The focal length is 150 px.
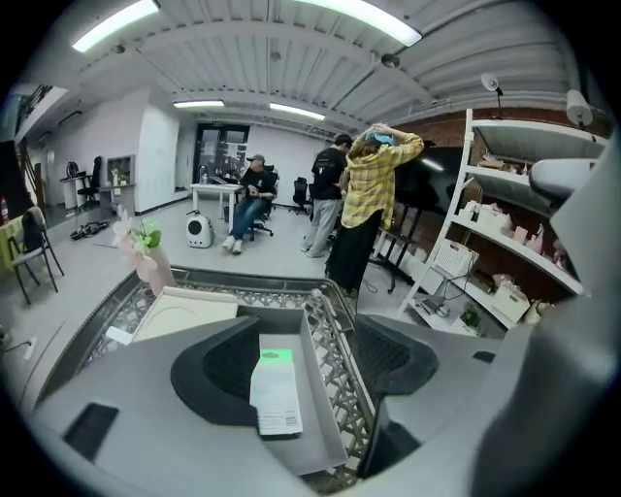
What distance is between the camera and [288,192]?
480.4 centimetres

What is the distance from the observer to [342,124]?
3.154 m

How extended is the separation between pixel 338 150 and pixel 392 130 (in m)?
0.783

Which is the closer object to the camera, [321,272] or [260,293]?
[260,293]

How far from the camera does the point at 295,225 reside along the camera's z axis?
3177 mm

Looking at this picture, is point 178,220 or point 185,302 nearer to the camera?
point 185,302

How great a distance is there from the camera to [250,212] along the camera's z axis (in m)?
1.713

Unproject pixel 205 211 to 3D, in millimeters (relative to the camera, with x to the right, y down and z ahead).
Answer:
(-2390, -829, 2946)

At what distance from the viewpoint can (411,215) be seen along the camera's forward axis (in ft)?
6.045

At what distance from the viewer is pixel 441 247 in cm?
90.9

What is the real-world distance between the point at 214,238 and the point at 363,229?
1915mm

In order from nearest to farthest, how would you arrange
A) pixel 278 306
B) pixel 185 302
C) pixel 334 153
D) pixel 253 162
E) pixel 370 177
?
pixel 185 302
pixel 278 306
pixel 370 177
pixel 334 153
pixel 253 162

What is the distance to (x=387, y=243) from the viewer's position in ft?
7.353

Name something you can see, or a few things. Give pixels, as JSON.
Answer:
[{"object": "grey open box", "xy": [317, 394]}]

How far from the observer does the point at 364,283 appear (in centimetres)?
159.0

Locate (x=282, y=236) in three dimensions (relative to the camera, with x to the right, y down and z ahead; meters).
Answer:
(-0.424, -0.174, 2.425)

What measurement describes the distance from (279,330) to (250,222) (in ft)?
5.511

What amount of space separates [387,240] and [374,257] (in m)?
0.369
